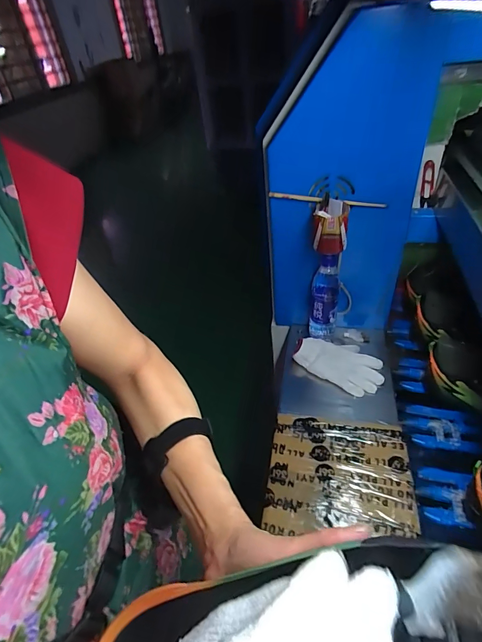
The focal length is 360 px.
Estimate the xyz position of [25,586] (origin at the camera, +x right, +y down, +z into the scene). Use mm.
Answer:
(-117, 144, 197)

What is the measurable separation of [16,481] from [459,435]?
2.498 ft

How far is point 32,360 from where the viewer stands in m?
0.222

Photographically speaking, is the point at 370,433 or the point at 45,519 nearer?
the point at 45,519

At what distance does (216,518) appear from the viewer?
0.300m

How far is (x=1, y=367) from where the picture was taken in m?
0.202

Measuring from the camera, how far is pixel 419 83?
0.629 meters

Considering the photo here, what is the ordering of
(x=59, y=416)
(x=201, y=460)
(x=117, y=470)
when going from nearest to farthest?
(x=59, y=416) < (x=117, y=470) < (x=201, y=460)

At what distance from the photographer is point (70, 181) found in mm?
269

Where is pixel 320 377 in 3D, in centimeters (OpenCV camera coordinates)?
(17.6, 12.5, 80.1)

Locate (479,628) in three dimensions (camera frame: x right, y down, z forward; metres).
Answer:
(0.120, 0.155, 0.183)

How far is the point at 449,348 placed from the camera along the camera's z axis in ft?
2.375

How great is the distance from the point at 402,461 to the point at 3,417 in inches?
25.35

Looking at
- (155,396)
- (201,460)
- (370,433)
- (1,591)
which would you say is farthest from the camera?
(370,433)

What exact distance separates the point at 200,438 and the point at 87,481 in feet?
0.448

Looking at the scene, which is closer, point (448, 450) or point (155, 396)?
point (155, 396)

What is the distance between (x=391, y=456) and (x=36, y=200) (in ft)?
2.175

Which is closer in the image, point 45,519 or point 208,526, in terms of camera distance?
point 45,519

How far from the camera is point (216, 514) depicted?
0.302 m

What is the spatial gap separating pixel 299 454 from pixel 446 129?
0.639 m

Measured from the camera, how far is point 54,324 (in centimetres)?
25.3

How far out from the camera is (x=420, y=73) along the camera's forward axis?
610 mm

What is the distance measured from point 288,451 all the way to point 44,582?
519 millimetres
